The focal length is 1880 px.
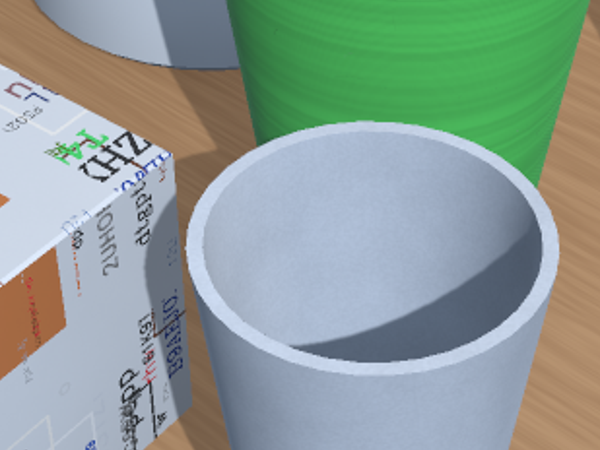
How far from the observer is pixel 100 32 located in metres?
0.52

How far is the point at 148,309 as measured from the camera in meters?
0.40

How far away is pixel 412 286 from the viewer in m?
0.38

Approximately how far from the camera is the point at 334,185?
14.60 inches

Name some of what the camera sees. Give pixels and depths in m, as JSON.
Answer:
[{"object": "cup", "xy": [369, 286], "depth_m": 0.386}]

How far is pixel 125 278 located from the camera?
0.39 meters

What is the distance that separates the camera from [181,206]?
19.10 inches

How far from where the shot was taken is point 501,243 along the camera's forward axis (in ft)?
1.19
